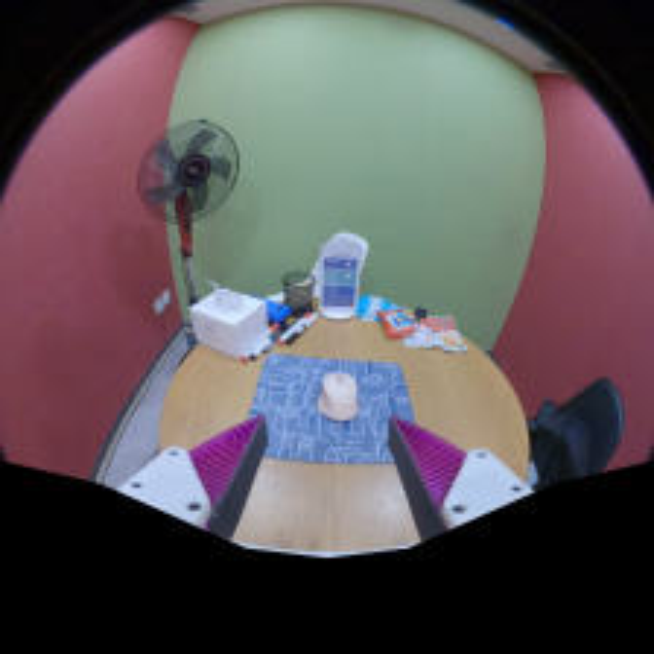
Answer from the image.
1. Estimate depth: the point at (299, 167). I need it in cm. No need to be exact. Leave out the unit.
113
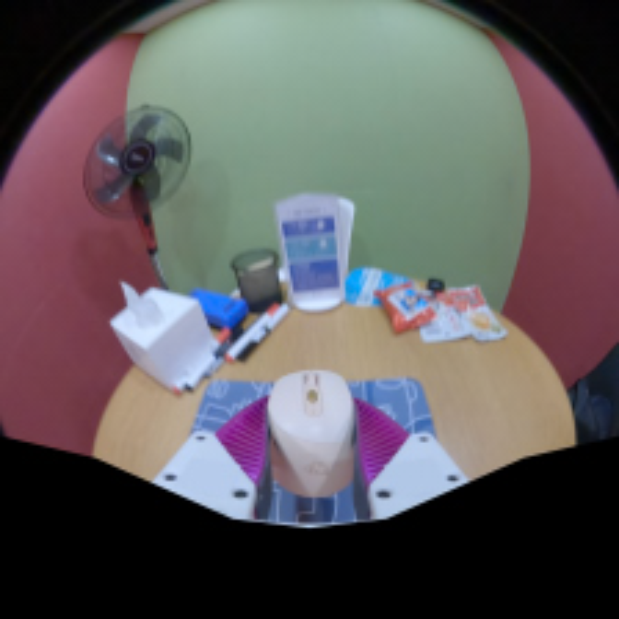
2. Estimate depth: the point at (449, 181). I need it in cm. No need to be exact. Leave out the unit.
94
